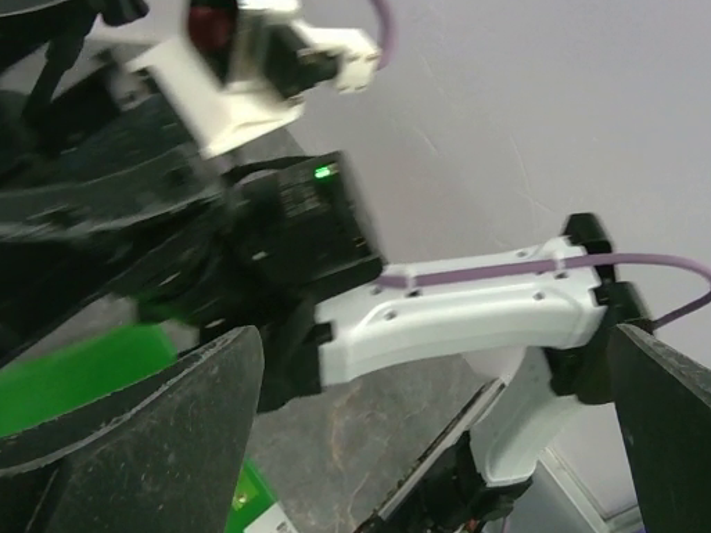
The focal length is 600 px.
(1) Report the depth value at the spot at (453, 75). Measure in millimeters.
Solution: 891 millimeters
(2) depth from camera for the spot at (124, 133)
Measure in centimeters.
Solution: 23.0 centimeters
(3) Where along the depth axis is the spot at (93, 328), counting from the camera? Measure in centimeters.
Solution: 60.0 centimeters
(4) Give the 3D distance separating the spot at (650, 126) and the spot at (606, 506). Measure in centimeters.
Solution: 60.0 centimeters
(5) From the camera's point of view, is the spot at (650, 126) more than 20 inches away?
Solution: Yes
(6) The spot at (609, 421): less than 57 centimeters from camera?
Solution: No
